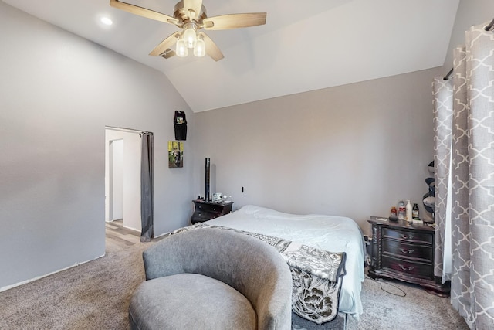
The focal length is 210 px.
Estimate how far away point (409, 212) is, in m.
2.684
